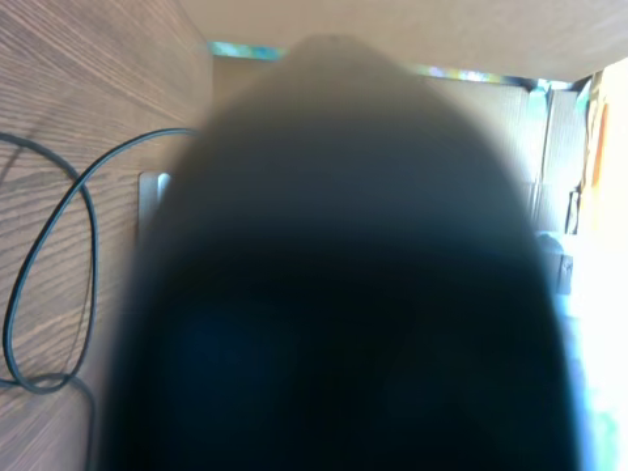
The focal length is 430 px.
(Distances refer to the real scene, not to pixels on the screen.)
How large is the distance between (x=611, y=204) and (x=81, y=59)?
1.05 meters

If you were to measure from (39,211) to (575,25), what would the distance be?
73.1 centimetres

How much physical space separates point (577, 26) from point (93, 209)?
27.68 inches

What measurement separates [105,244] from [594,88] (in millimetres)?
1016

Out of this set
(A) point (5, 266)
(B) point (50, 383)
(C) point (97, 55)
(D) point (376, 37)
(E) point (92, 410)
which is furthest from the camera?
(D) point (376, 37)

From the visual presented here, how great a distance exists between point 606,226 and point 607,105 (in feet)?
0.90

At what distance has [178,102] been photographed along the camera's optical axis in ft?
2.19

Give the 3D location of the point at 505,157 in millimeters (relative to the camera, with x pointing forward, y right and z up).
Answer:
(929, 429, 174)

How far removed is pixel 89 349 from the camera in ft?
1.38

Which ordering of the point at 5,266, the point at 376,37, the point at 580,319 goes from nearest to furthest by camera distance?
the point at 5,266 → the point at 376,37 → the point at 580,319

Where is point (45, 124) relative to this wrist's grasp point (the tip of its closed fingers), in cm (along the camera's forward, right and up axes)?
(23.7, -20.8, 11.8)

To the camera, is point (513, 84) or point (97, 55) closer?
point (97, 55)

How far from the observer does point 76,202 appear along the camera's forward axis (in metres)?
0.39

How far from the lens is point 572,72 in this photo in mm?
819

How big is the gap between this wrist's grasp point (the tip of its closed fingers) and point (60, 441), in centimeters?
39.2

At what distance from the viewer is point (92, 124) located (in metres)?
0.40

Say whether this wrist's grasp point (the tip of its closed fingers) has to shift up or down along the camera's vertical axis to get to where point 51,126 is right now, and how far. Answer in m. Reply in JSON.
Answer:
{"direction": "up", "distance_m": 0.120}

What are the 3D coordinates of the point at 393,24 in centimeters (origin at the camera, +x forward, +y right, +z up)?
(67.5, 12.8, 33.9)

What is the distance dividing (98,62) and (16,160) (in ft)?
0.51

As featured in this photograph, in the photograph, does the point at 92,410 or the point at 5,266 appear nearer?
the point at 5,266

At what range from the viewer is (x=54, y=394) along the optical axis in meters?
0.37

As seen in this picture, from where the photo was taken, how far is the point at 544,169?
3.056ft

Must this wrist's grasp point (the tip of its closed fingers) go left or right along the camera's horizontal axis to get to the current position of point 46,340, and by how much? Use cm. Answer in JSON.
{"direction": "left", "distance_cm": 21.8}

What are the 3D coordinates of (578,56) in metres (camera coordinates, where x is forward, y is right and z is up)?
(0.738, 0.477, 0.322)

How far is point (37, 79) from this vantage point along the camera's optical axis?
320 mm

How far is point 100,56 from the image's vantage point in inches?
16.20
